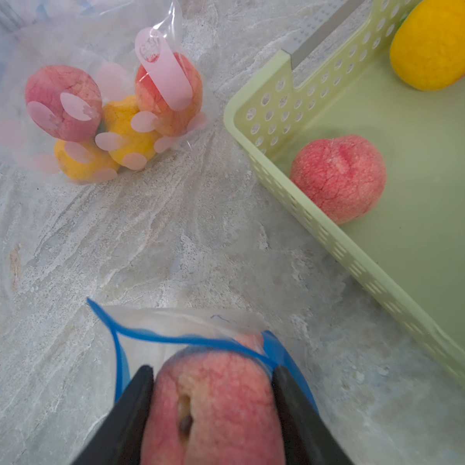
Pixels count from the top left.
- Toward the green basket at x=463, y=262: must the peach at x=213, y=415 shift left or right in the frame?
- Right.
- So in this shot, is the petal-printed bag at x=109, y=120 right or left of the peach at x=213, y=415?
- Left.
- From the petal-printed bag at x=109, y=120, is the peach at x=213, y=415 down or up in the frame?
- Down.
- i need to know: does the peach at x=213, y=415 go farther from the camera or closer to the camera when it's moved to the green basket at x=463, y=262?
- Farther.
